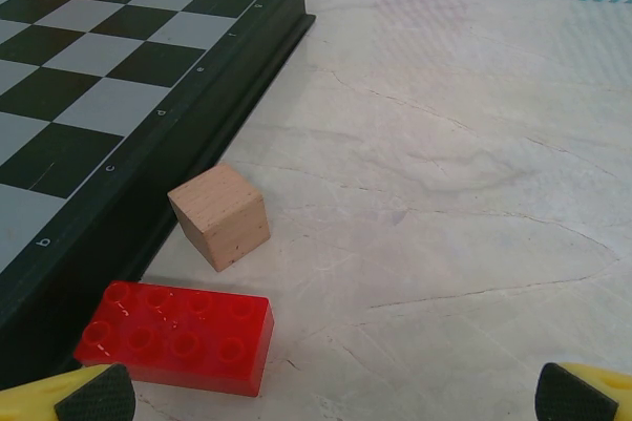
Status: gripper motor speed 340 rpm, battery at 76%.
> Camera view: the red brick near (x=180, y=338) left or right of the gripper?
left
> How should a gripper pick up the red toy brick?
Grip it by opposite flat sides.
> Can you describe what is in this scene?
A wooden cube and a red toy brick with round studs sit on a pale, marble-patterned surface. Part of a dark green and white chessboard with a raised edge is on the left. Yellow and black gripper fingertips show at the two bottom corners.
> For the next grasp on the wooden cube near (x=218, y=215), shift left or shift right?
left
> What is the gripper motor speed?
The gripper motor speed is 340 rpm.
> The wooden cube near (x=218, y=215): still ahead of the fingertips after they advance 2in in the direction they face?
yes
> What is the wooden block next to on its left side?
The wooden block is next to the edge of the chessboard.
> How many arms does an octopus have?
Eight arms.
